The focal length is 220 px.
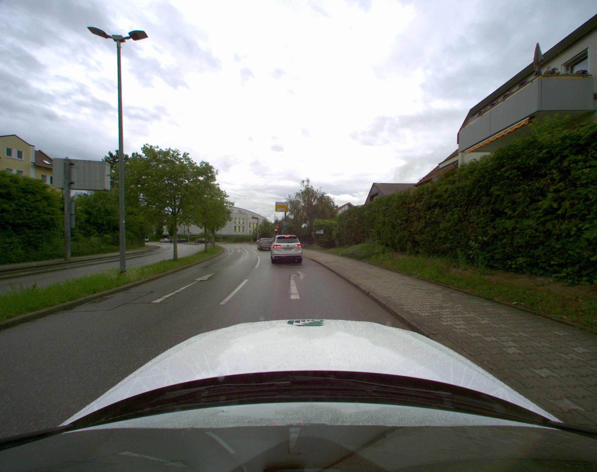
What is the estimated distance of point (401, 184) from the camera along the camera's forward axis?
122 feet

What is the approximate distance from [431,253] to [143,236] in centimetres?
4192

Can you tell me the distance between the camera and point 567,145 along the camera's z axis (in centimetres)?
393

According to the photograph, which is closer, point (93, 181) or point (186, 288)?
point (186, 288)

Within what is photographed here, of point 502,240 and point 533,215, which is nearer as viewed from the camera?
point 533,215

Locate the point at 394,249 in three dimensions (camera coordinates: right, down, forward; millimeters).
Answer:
(4562, 735, 11108)

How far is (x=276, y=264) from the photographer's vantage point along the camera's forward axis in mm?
12364

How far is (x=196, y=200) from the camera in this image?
41.7 ft

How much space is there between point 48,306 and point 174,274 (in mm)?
4604

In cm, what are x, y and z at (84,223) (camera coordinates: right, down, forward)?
(-2250, -117, 2301)

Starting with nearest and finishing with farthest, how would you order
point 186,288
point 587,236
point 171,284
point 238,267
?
point 587,236 → point 186,288 → point 171,284 → point 238,267

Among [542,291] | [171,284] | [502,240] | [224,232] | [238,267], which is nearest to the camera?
[542,291]

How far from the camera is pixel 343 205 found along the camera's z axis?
76.8 meters

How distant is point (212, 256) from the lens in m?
17.3

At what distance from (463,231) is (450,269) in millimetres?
1170

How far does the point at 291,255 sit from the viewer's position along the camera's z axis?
40.4 ft

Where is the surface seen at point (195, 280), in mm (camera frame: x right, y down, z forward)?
(-3876, 1631, 8057)

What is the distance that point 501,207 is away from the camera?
5.06 meters

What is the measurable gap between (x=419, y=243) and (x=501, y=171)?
13.0 feet

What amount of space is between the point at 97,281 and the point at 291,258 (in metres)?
7.90

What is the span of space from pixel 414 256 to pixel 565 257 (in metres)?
4.93

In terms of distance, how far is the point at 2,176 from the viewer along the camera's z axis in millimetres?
14198

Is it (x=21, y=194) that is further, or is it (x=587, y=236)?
(x=21, y=194)
